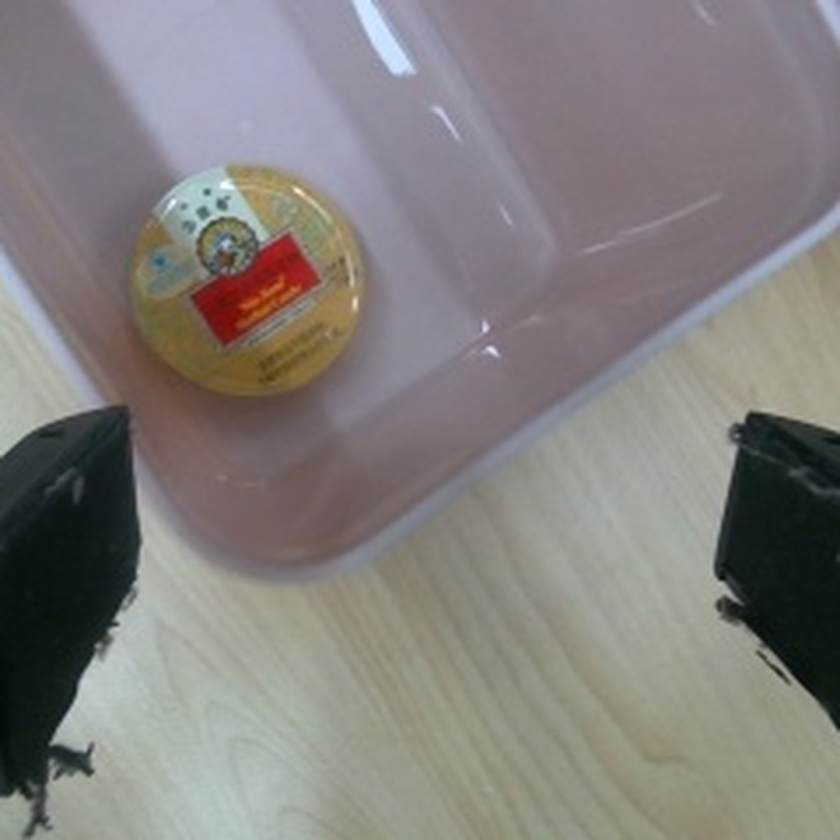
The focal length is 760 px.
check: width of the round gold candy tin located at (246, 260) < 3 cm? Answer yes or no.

no

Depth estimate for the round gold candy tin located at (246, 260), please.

Around 22.5 cm.

